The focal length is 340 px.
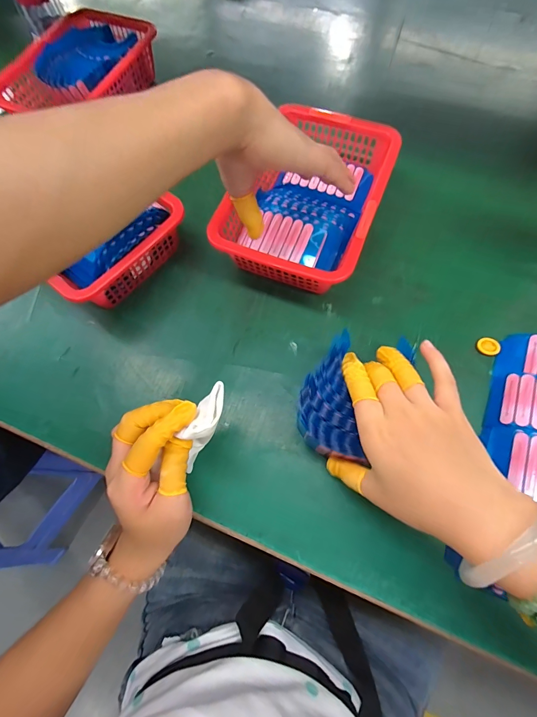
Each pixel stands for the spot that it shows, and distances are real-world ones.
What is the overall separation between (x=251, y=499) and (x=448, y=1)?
87.1 cm

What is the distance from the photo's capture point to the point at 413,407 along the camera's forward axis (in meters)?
0.26

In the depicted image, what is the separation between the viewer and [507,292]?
394 millimetres

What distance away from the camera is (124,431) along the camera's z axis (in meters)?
0.27

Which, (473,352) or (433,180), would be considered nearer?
(473,352)

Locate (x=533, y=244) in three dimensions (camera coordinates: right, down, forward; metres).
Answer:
(0.316, -0.135, 0.409)

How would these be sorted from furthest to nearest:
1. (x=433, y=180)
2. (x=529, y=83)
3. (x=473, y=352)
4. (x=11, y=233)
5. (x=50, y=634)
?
(x=529, y=83) > (x=433, y=180) > (x=473, y=352) > (x=50, y=634) > (x=11, y=233)

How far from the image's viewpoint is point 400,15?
58.5cm

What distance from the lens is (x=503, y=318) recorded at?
38.2cm

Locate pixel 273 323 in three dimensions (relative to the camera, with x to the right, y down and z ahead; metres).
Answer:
(0.005, -0.040, 0.385)

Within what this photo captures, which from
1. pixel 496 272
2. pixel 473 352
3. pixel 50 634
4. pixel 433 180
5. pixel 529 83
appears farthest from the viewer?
pixel 529 83

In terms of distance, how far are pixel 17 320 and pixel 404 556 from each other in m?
0.48

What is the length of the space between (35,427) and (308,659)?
375 millimetres

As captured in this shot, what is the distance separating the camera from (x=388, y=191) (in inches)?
17.20

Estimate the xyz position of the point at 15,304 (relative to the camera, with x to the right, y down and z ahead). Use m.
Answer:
(-0.302, -0.064, 0.409)

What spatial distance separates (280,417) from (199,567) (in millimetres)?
281

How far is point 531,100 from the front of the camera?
503 millimetres

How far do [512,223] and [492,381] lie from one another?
8.44 inches

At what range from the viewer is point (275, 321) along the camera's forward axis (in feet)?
1.26

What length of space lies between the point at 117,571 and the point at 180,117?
323 mm

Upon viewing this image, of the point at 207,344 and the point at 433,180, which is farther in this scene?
the point at 433,180

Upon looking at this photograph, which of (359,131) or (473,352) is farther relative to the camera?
(359,131)

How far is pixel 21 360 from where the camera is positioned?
385 mm
